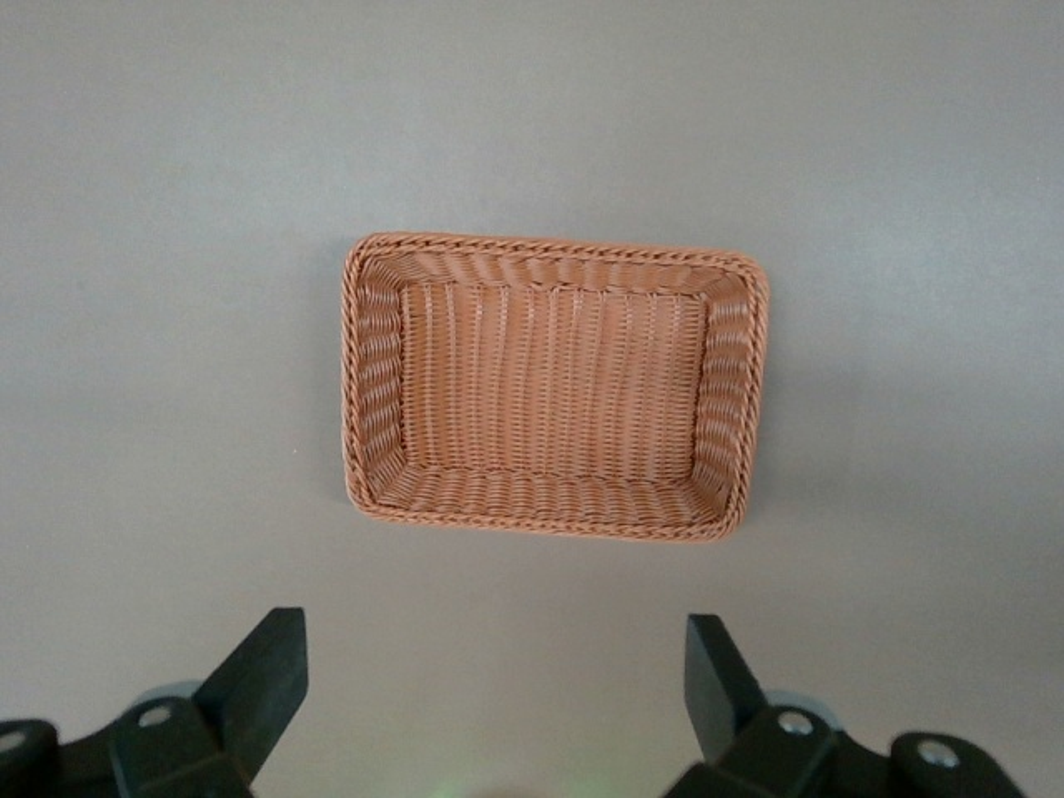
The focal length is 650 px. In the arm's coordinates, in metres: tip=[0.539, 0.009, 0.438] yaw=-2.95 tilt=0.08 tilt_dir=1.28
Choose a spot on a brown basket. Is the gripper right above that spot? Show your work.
Brown basket: at (541, 386)
Spot straight below the gripper: (543, 399)
Offset right in the picture ≈ -0.003 m
Offset up in the picture ≈ 0.013 m
Picture right, in the arm's axes = (cos(yaw), sin(yaw)) = (cos(-2.95), sin(-2.95)) = (-0.982, -0.190)
Picture up, in the arm's axes = (-sin(yaw), cos(yaw)) = (0.190, -0.982)
Move = offset right * picture right + offset up * picture up = -0.003 * (-0.982, -0.190) + 0.013 * (0.190, -0.982) = (0.005, -0.012) m
Target = tip + move = (0.539, 0.009) + (0.005, -0.012) = (0.544, -0.003) m
Length of the move = sqrt(0.005^2 + (-0.012)^2) = 0.013 m
Lined up (within 0.02 m)? 0.013 < 0.02, so yes
